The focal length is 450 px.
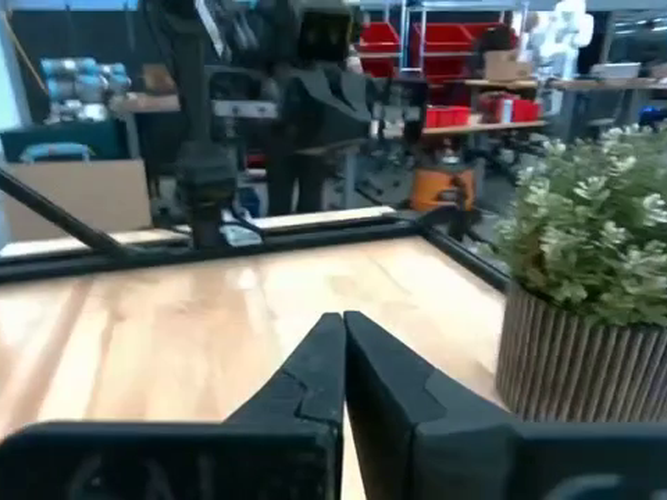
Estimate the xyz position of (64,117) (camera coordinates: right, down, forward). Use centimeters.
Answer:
(-147.1, -72.7, 233.8)

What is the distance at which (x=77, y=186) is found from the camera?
7.080ft

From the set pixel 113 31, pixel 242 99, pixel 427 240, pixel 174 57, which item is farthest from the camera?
pixel 113 31

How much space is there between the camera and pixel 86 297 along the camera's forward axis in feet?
1.898

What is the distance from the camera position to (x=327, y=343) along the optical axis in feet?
0.280

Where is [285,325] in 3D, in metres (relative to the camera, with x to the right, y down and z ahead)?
(-0.058, 0.090, 0.530)

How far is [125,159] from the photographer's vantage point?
2391 millimetres

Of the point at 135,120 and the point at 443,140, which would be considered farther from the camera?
the point at 443,140

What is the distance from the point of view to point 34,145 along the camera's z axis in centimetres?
227.6

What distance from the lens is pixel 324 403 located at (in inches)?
2.48

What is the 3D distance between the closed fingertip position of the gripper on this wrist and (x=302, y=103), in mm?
255

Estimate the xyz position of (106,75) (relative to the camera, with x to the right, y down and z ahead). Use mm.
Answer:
(-1210, -929, 2296)

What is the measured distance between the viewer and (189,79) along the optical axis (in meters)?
0.605

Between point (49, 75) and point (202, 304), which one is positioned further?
point (49, 75)

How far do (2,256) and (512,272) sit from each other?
0.733m

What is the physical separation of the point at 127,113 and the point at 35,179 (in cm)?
58.4

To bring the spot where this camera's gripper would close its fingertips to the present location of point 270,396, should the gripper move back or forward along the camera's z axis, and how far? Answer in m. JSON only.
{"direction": "back", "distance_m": 0.045}

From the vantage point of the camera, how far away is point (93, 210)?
7.311 feet

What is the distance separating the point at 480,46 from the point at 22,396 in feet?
14.626

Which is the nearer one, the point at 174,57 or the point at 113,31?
the point at 174,57

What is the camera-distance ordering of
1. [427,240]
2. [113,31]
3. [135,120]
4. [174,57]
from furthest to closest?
[113,31], [135,120], [427,240], [174,57]

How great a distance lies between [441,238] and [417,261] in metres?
0.074

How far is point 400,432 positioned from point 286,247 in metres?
0.687

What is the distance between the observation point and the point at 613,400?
0.343 m

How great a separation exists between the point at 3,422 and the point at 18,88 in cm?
393.6

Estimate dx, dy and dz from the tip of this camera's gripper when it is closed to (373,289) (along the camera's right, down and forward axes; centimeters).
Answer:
(5.2, 3.5, 51.7)

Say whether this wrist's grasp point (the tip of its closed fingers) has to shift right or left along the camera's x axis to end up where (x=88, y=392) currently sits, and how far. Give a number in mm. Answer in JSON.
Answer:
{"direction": "left", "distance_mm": 234}
